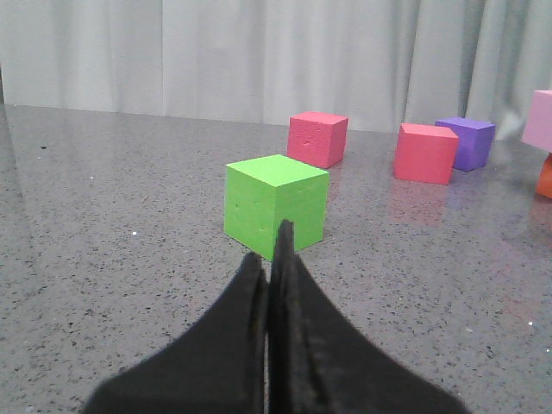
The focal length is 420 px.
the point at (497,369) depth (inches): 9.1
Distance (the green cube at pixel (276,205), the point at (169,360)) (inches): 9.5
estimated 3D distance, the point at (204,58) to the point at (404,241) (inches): 20.7
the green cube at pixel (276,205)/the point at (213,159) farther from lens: point at (213,159)
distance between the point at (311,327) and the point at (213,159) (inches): 19.2
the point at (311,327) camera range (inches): 3.1
